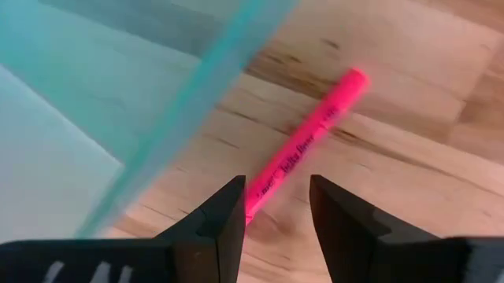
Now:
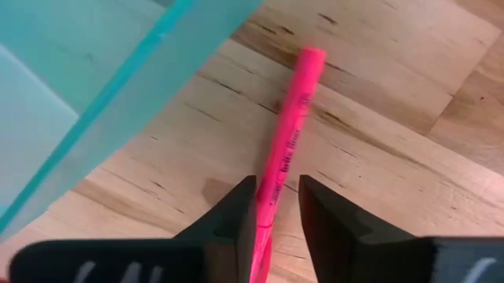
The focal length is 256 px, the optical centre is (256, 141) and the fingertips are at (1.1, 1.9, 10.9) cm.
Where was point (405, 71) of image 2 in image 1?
[413, 83]
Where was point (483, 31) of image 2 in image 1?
[485, 36]
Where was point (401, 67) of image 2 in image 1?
[408, 79]
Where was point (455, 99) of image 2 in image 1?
[469, 104]
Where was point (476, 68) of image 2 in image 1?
[486, 72]
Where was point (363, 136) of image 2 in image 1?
[378, 149]
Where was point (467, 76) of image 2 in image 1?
[477, 81]
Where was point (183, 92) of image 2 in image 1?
[203, 124]
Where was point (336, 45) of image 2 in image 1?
[339, 66]
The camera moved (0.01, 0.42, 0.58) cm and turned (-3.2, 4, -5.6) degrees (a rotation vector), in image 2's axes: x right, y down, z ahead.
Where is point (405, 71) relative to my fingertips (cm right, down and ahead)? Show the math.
Same point in image 1: (413, 83)
Lens distortion: small
Without the rotation = (413, 83) rotated by (3.2, -4, 5.6) degrees = (397, 85)
Shift in y = 85 - 71 = 14 px
Pixels from centre = 85 - 141 = -56 px
Depth = (focal length · move down - pixels from centre · move ahead) / shift = (256 · 0.42 - (-56) · 0.58) / 14 = (107.52 - (-32.48)) / 14 = 140 / 14 = 10.0 cm
Right of the camera = (x - centre x) · depth / focal length = (405 - 256) · 10.0 / 256 = 5.8 cm
Down from the camera = (y - centre y) · depth / focal length = (71 - 141) · 10.0 / 256 = -2.7 cm
From the fingertips = (right, down, depth) - fingertips = (5.8, -2.7, 10.0) - (1.1, 1.9, 10.9) = (4.7, -4.6, -0.9) cm
Would closing now pinch that exact spot? no
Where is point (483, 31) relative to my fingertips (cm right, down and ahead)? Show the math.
Same point in image 1: (485, 36)
Lens distortion: small
Without the rotation = (485, 36) rotated by (3.2, -4, 5.6) degrees = (468, 47)
Shift in y = 47 - 31 = 16 px
Pixels from centre = 47 - 141 = -94 px
Depth = (focal length · move down - pixels from centre · move ahead) / shift = (256 · 0.42 - (-94) · 0.58) / 16 = (107.52 - (-54.52)) / 16 = 162.04 / 16 = 10.1 cm
Right of the camera = (x - centre x) · depth / focal length = (483 - 256) · 10.1 / 256 = 9.0 cm
Down from the camera = (y - centre y) · depth / focal length = (31 - 141) · 10.1 / 256 = -4.3 cm
From the fingertips = (right, down, depth) - fingertips = (9.0, -4.3, 10.1) - (1.1, 1.9, 10.9) = (7.9, -6.2, -0.8) cm
Would closing now pinch that exact spot? no
